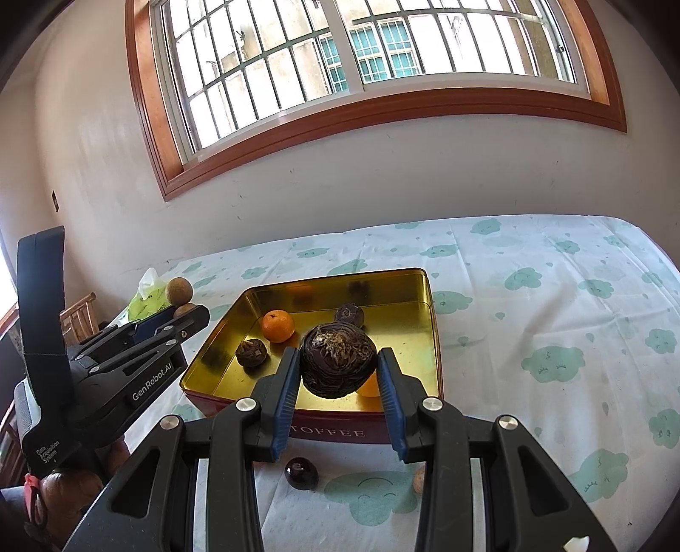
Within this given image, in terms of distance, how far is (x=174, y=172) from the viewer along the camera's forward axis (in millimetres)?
787

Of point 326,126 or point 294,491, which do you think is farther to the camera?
point 326,126

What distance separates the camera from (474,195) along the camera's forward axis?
1.805 ft

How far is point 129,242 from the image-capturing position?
40.94 inches

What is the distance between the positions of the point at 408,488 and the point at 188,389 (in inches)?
8.13

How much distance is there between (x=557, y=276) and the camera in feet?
0.888

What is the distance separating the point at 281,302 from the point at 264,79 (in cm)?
86.7

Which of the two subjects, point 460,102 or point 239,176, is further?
point 239,176

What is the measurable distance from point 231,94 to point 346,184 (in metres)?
0.656

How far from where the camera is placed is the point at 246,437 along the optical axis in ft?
0.216

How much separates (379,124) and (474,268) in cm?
41.4

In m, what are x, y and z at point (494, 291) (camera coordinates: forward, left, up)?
(0.290, -0.196, -0.002)

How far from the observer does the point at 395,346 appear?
0.264 m

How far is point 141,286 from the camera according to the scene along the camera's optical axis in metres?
0.401

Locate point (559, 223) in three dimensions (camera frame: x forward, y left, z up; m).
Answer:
(0.377, -0.447, 0.133)

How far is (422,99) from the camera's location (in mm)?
454

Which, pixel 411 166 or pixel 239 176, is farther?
pixel 239 176
